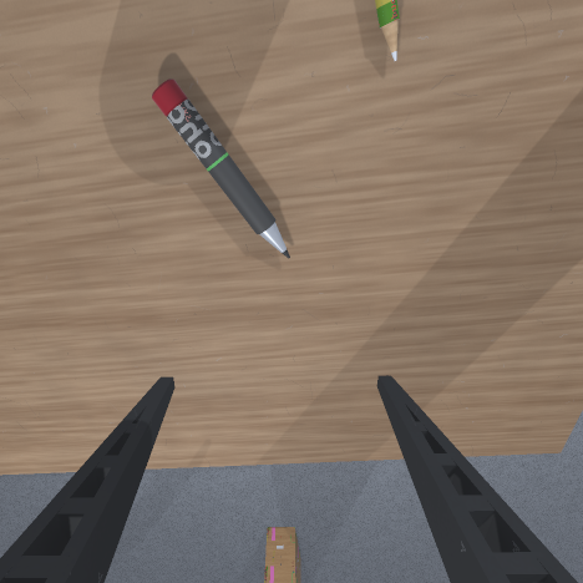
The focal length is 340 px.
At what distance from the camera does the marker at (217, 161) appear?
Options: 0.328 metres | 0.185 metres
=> 0.185 metres
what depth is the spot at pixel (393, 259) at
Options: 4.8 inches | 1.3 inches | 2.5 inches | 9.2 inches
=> 9.2 inches
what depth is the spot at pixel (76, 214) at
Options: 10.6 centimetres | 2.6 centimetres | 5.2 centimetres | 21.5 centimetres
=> 21.5 centimetres
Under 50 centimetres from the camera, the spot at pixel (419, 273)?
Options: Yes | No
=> Yes
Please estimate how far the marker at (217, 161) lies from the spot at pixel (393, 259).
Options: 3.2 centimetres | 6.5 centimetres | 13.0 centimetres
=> 13.0 centimetres
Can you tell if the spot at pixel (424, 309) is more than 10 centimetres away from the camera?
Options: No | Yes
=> Yes
